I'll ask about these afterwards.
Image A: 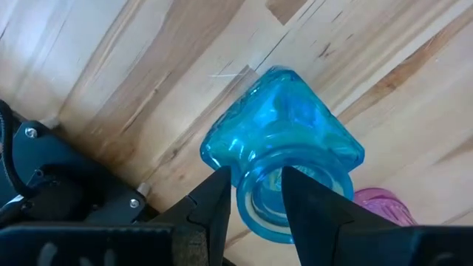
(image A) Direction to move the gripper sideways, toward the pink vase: right.
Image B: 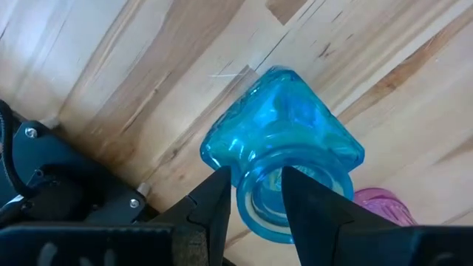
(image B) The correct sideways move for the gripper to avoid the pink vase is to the left.
